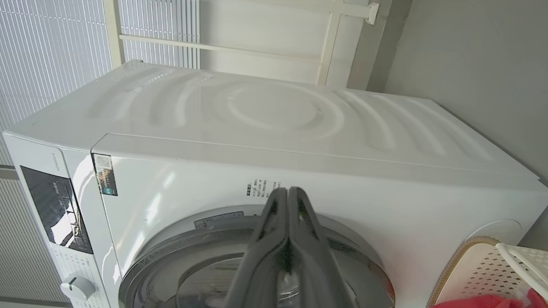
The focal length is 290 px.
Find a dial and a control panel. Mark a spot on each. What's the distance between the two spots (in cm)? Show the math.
Dial: at (75, 287), depth ≈ 49.3 cm
Control panel: at (54, 208), depth ≈ 43.1 cm
Difference in the image plane ≈ 15.5 cm
Depth difference = 49.3 − 43.1 = 6.2 cm
Distance = √(difference in the image plane² + depth difference²) = √(15.5² + 6.2²) = 16.7 cm
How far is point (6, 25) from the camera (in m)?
1.095
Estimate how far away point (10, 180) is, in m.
1.415
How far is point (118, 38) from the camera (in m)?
1.056
